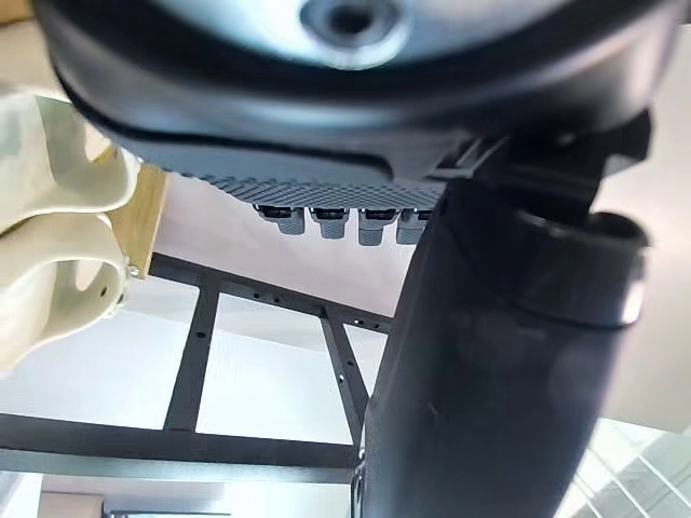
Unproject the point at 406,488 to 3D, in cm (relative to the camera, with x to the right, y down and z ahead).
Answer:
(0.9, 4.2, 6.4)

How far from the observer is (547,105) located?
4.0cm

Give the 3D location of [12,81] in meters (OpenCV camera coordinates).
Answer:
(-0.177, -0.100, 0.158)

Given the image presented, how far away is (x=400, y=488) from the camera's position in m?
0.07

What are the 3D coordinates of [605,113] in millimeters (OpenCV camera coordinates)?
(31, -20, 40)

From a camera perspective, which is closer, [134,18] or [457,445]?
[134,18]

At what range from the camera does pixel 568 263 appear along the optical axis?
0.04 m

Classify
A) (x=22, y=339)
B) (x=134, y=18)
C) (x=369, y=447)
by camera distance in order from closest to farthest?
1. (x=134, y=18)
2. (x=369, y=447)
3. (x=22, y=339)

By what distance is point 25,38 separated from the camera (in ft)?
0.53

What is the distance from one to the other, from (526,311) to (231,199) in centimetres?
40.3

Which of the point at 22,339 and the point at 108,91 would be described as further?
the point at 22,339

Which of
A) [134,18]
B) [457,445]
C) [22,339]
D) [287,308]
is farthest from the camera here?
[287,308]

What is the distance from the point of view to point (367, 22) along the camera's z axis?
0.120 ft

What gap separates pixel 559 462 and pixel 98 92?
86 millimetres

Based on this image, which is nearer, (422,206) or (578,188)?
(578,188)

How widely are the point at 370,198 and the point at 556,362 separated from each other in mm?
46

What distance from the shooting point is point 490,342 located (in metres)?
0.05

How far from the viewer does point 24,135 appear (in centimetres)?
17.3

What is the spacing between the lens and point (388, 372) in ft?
0.23

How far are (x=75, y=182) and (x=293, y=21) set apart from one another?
0.25 metres

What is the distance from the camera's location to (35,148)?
0.601ft

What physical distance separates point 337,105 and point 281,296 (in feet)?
1.46
